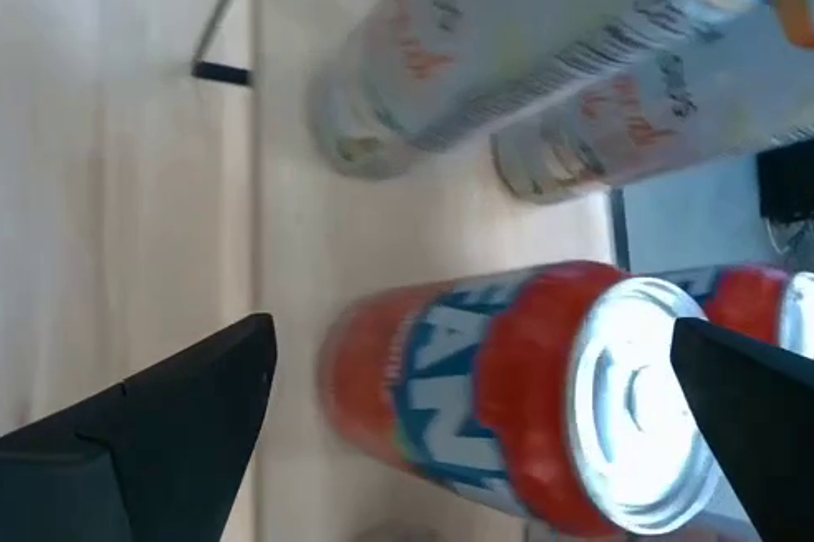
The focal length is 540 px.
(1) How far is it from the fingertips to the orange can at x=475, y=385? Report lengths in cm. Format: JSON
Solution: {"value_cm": 1.4}
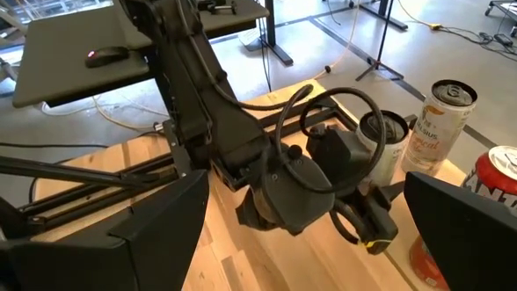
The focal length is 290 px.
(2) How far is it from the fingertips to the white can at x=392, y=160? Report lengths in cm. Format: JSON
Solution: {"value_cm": 25.9}
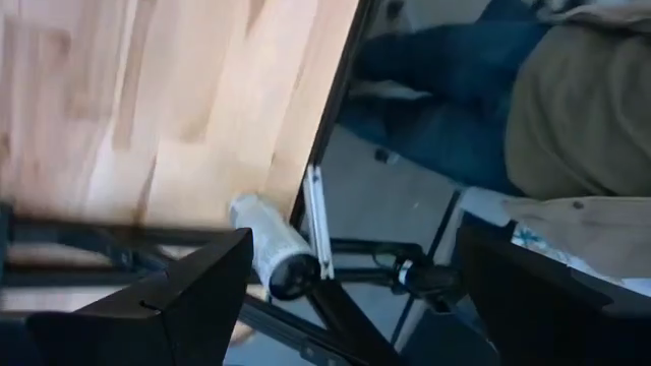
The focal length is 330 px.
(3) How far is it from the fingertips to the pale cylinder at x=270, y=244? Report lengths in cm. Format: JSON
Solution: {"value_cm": 22.8}
